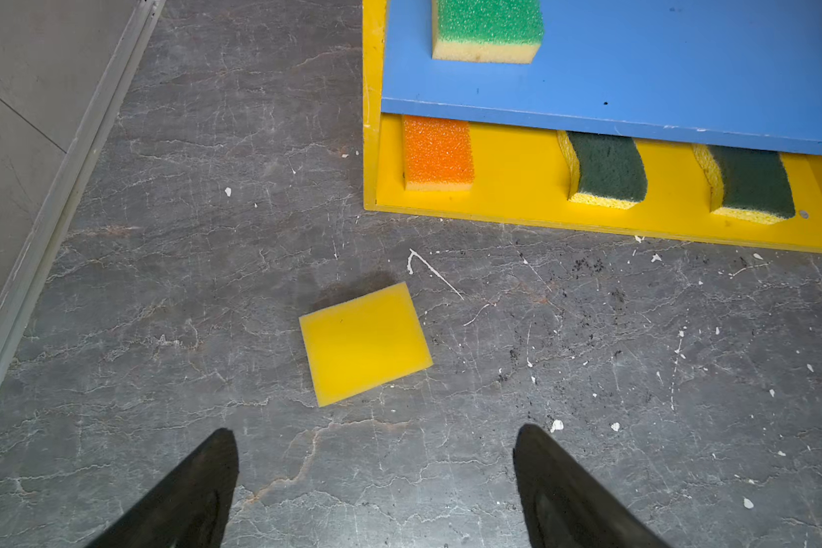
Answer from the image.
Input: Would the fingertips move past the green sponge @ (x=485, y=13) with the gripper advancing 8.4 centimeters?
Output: Nope.
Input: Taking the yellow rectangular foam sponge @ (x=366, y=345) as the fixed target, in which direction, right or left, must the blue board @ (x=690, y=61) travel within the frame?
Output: Left.
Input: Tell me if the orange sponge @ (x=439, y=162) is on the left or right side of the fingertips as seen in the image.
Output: Right.
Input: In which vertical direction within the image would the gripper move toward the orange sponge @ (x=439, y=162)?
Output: Up.
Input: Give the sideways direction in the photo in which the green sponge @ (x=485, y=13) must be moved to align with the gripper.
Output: Left.
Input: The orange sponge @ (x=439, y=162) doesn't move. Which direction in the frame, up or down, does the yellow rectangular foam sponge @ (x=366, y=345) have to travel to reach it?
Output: Up.
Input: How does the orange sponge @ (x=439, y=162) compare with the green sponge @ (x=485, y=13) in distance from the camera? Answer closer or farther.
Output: Farther.
